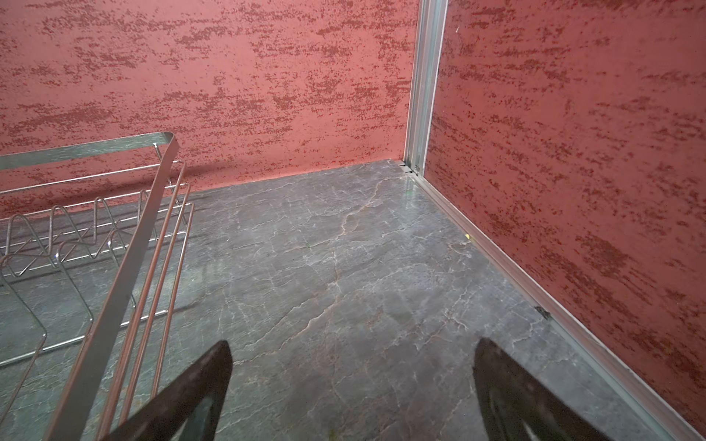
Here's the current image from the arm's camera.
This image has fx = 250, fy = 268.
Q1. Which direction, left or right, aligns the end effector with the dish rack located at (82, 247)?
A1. left

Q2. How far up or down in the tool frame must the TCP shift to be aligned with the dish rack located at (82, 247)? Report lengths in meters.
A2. down by 0.092 m

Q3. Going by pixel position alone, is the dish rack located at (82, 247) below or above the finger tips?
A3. above

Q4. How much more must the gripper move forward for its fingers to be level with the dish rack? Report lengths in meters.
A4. 0.210 m

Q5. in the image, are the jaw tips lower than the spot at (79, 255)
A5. yes

